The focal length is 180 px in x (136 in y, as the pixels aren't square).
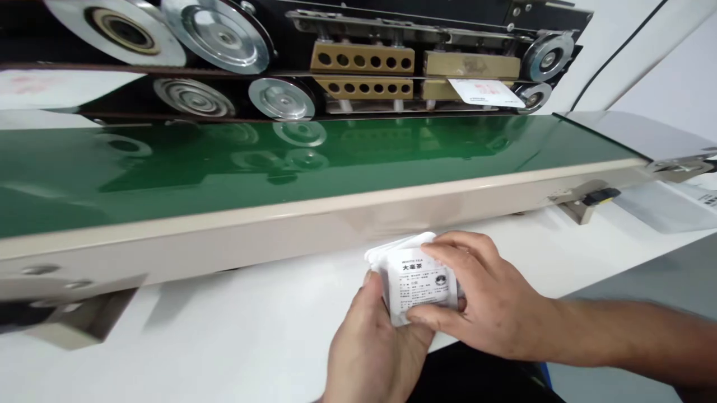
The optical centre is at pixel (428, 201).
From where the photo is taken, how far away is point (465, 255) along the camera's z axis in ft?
0.455

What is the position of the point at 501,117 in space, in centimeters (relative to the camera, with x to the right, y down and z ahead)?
(10.8, -16.4, 26.3)

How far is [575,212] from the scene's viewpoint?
0.280 meters

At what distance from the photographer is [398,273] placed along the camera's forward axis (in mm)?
159

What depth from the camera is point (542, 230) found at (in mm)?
288

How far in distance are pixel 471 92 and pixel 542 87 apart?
0.454 feet

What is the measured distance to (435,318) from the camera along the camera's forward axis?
0.484 feet

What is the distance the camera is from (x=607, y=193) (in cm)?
22.0

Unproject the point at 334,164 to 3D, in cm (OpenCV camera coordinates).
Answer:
(-13.1, -6.9, 25.0)

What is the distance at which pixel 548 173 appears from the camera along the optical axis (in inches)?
6.36

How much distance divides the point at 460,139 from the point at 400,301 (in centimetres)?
27.4

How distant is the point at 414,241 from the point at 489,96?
19.6 cm

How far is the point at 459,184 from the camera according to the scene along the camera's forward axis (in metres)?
0.144

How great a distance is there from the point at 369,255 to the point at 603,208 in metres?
0.437

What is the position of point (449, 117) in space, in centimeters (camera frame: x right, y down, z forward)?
(2.9, -15.0, 24.1)

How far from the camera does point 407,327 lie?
0.162 m

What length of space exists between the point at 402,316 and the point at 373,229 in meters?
0.108
